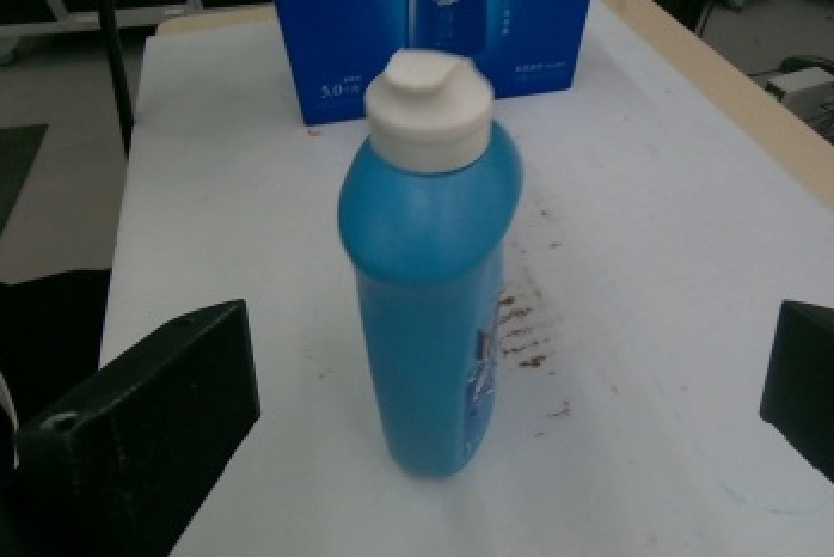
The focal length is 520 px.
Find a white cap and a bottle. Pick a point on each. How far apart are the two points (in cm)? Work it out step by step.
White cap: pixel (431, 92), depth ≈ 12.5 cm
Bottle: pixel (431, 187), depth ≈ 13.6 cm
Gap in the image plane ≈ 2.1 cm
Depth gap = 13.6 - 12.5 = 1.1 cm
Straight-line distance = sqrt(gap in the image plane^2 + depth gap^2) = sqrt(2.1^2 + 1.1^2) = 2.4 cm
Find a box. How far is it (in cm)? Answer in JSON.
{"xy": [514, 34], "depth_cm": 42.8}
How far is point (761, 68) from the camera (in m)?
1.88
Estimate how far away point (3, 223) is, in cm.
130.3
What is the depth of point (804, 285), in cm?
34.0
